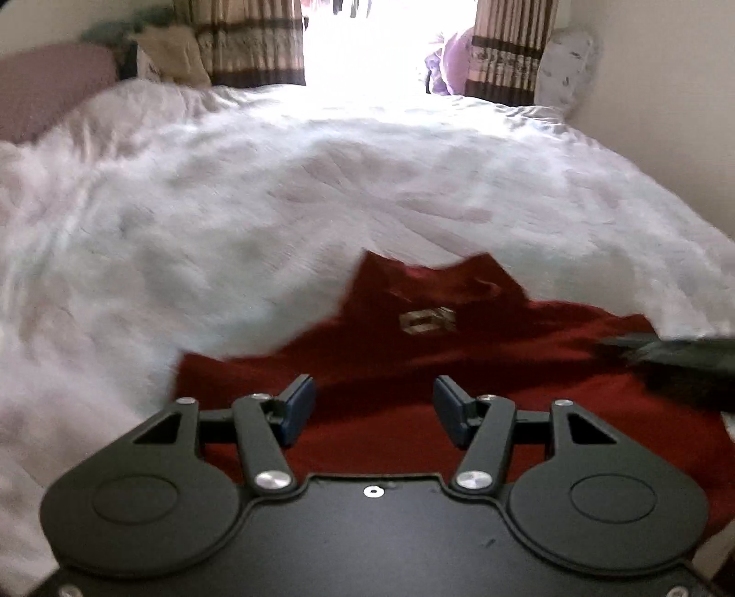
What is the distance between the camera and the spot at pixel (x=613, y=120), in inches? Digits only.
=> 55.8
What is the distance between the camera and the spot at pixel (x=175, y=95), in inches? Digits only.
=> 39.5
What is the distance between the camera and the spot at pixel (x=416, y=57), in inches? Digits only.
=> 86.0
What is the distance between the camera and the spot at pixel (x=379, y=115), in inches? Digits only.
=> 35.5
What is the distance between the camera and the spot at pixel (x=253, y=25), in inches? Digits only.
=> 52.3
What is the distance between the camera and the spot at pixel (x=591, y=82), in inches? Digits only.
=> 58.0
